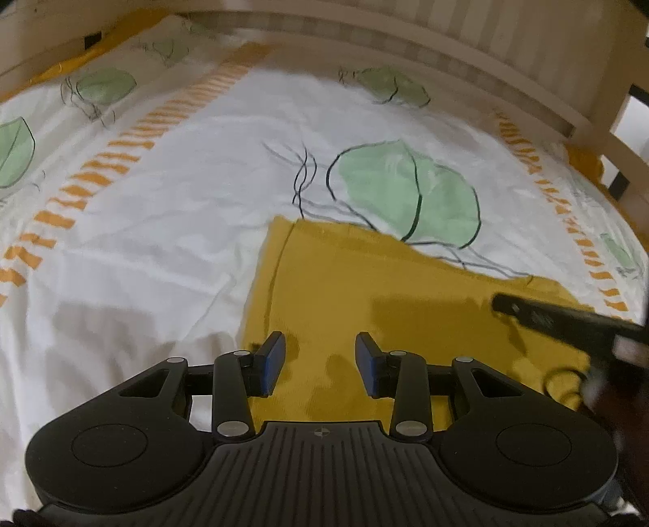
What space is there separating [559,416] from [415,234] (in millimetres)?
313

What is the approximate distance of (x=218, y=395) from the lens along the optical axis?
0.074 meters

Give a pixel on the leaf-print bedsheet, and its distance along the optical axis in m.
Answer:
[162, 195], 0.311 m

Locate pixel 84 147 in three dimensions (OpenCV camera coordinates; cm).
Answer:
(-39.1, -20.6, 35.4)

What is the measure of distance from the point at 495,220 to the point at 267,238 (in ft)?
1.114

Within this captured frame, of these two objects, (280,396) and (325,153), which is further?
(325,153)

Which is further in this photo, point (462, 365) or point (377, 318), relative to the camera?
point (377, 318)

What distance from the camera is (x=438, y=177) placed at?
0.456 m

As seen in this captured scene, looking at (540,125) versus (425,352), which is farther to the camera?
(540,125)

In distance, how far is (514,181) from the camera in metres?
0.538

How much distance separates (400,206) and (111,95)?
59.9cm

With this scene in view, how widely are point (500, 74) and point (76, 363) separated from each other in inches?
52.52

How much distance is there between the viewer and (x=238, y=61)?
25.91 inches

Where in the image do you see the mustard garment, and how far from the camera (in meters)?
[365, 292], 0.272 meters

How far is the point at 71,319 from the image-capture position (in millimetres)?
189

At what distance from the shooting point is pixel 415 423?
0.063 meters

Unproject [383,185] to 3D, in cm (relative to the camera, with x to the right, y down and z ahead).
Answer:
(8.7, -12.2, 40.8)

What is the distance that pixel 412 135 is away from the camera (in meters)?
0.550

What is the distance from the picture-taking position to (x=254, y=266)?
272mm
